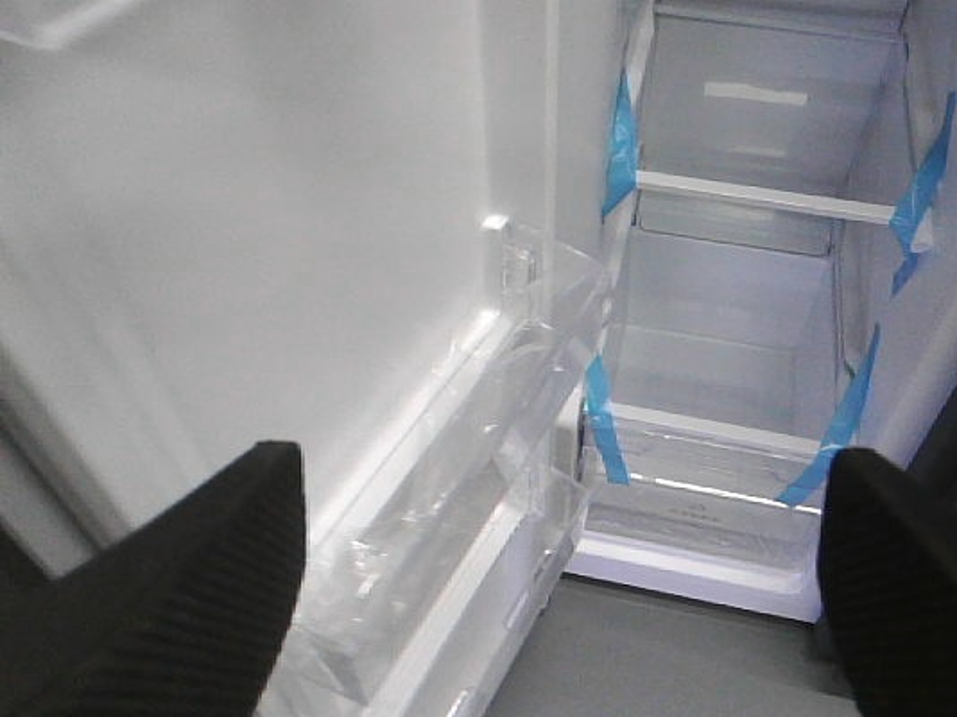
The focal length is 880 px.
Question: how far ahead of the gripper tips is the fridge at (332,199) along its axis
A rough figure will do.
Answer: 23 centimeters

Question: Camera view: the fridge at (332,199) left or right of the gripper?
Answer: left

